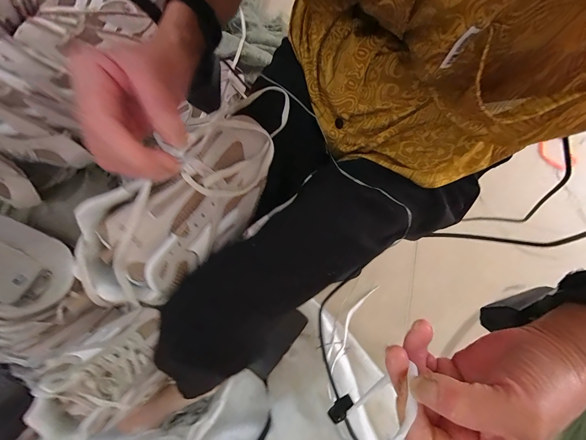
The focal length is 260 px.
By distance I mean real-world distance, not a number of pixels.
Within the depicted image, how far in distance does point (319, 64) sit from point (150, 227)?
10.27 inches

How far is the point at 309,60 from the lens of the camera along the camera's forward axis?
317mm

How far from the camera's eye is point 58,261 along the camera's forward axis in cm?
59.1

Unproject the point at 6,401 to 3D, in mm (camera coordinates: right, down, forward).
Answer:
(-631, 399, 577)

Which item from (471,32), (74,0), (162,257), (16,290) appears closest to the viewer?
(471,32)

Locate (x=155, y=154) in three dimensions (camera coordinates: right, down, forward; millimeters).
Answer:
(-89, -42, 170)

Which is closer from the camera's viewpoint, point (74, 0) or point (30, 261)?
point (74, 0)

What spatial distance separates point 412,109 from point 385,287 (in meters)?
0.478

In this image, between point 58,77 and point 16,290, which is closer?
point 58,77

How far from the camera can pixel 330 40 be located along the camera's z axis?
0.976 ft

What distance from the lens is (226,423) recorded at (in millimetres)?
535

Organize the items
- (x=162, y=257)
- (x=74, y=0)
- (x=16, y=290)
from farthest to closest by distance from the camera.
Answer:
1. (x=16, y=290)
2. (x=74, y=0)
3. (x=162, y=257)

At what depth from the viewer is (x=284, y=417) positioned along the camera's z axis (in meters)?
0.508

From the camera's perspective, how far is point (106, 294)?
0.273 m

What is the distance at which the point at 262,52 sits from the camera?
652 millimetres

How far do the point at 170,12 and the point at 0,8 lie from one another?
1.399 ft

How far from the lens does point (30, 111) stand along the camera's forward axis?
1.363ft

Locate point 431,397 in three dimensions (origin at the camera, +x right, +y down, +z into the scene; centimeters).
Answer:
(7.6, 9.7, 14.4)

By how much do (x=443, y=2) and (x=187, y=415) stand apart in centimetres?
72.5

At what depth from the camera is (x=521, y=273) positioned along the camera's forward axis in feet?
2.097

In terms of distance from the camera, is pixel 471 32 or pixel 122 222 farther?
pixel 122 222

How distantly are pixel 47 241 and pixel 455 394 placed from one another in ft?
2.471

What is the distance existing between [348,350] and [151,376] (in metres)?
0.366
